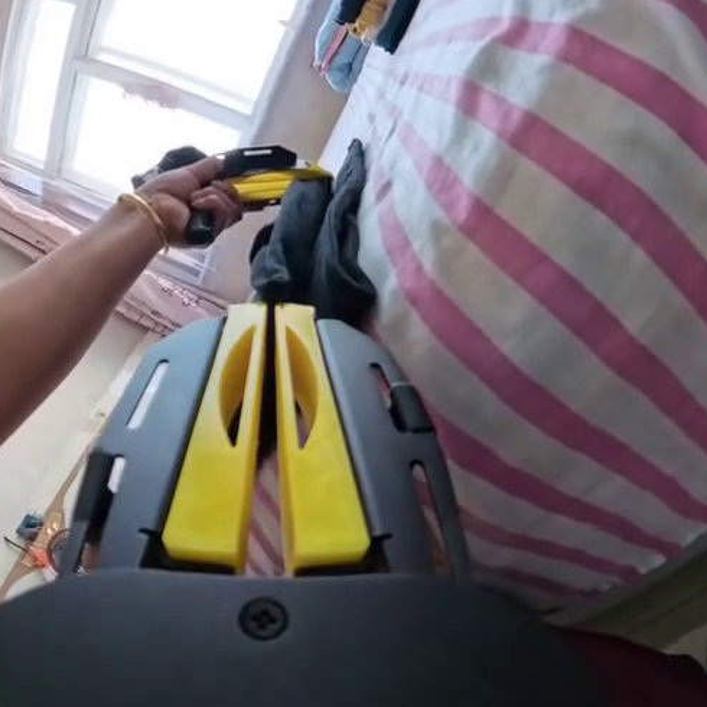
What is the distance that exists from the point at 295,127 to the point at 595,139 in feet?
10.47

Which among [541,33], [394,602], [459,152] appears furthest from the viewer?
[459,152]

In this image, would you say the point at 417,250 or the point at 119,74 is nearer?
the point at 417,250

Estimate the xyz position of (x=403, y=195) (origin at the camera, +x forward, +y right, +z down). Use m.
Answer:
(0.311, 0.043, -0.124)

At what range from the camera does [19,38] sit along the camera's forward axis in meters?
2.21

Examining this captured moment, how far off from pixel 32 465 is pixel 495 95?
3299mm

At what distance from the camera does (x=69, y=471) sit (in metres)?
2.36

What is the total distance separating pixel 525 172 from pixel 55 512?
3024 mm

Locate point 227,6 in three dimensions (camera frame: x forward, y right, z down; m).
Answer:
(2.431, -0.894, -2.832)

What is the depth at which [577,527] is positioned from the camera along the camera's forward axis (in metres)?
0.29

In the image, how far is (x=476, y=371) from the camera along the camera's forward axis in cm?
25.1

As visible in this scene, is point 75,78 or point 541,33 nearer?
point 541,33

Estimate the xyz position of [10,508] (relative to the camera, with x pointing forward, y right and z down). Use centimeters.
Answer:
(201.7, -226.1, 116.8)

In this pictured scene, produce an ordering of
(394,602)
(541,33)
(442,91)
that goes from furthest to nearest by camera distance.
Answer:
(442,91) → (541,33) → (394,602)

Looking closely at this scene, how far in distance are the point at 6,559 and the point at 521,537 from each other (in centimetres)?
303.0

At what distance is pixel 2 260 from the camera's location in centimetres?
311.4

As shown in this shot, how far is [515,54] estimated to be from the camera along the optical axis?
0.656ft

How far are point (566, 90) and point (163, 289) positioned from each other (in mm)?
3767

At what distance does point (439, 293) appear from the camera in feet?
0.83

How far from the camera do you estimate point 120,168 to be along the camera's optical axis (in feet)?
10.76

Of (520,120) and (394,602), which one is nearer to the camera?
(394,602)

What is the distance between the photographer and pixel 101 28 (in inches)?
94.43

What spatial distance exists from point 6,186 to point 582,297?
16.397ft
